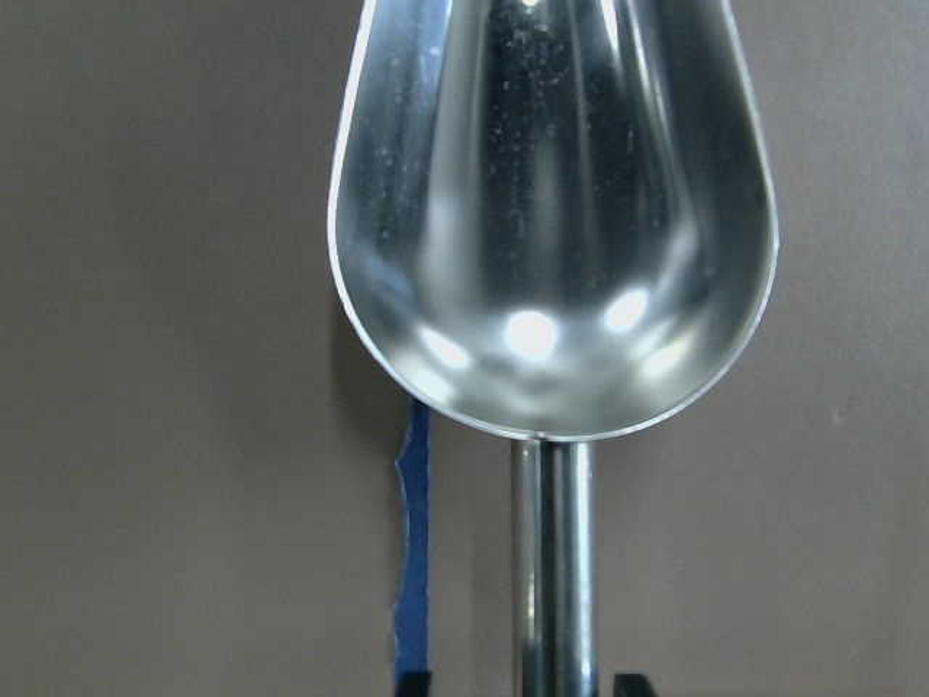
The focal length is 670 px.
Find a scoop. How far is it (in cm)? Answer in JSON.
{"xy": [546, 333], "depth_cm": 15.7}
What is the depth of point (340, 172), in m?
0.15
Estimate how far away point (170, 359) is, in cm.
18.9
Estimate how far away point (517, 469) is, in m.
0.15
